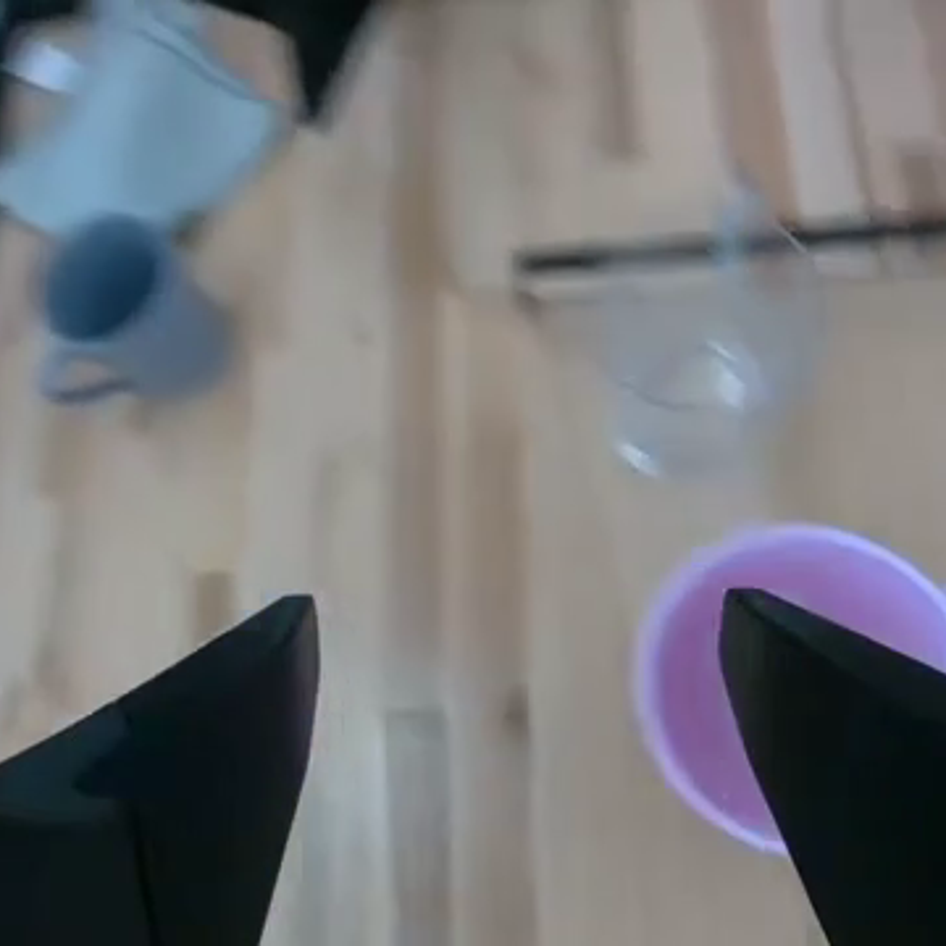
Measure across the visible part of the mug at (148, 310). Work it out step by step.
True size ≈ 9.7 cm
Endpoints: (48, 310), (216, 310)
Size in the image = 216 - 48 = 168 px
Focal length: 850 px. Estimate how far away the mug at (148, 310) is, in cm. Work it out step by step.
Distance = focal length × true size / size in the image = 850 × 9.7 / 168 = 49.1 cm
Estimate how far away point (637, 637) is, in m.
0.465
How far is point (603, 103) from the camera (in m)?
0.576
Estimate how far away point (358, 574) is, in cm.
50.7
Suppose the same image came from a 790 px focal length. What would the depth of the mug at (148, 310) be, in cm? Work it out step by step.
Distance = focal length × true size / size in the image = 790 × 9.7 / 168 = 45.6 cm
